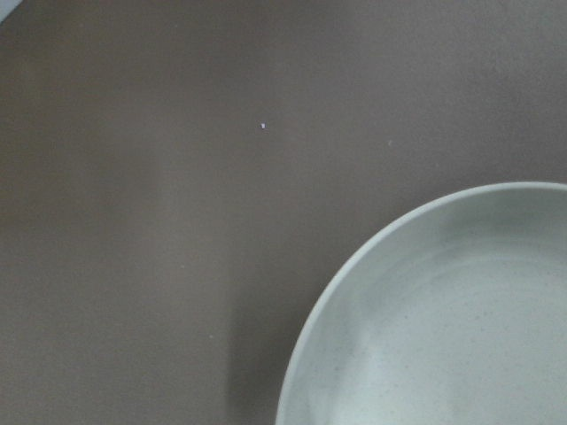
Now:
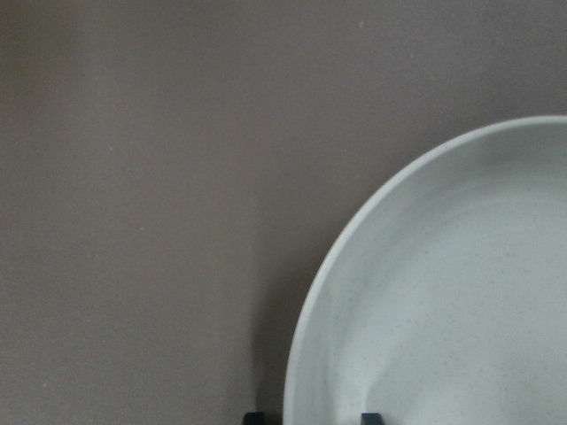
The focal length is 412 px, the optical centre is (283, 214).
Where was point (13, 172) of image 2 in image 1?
[102, 292]
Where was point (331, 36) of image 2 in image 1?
[364, 155]
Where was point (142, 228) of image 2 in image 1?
[211, 336]
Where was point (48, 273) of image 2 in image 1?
[130, 382]
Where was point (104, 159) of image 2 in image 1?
[178, 276]
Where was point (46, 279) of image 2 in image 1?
[129, 388]
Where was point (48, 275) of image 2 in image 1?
[130, 384]
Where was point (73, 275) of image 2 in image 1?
[153, 383]
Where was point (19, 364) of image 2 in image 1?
out of view
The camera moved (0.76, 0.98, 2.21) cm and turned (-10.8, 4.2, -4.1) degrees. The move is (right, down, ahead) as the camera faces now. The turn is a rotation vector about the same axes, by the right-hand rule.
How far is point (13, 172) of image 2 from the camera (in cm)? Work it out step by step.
In image 1: (102, 292)
Lens distortion: small
Corrected for the turn = (102, 292) rotated by (10.8, -4.2, 4.1) degrees = (65, 200)
Shift in x = 65 - 13 = 52 px
Pixels from centre = 65 - 283 = -218 px
Depth = (focal length * move right - pixels from centre * move ahead) / shift = (412 * 0.76 - (-218) * 2.21) / 52 = (313.12 - (-481.78)) / 52 = 794.9 / 52 = 15.3 cm
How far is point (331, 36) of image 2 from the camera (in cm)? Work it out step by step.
In image 1: (364, 155)
Lens distortion: small
Corrected for the turn = (364, 155) rotated by (10.8, -4.2, 4.1) degrees = (343, 79)
Shift in y = 79 - 36 = 43 px
Pixels from centre = 79 - 214 = -135 px
Depth = (focal length * move down - pixels from centre * move ahead) / shift = (412 * 0.98 - (-135) * 2.21) / 43 = (403.76 - (-298.35)) / 43 = 702.11 / 43 = 16.3 cm
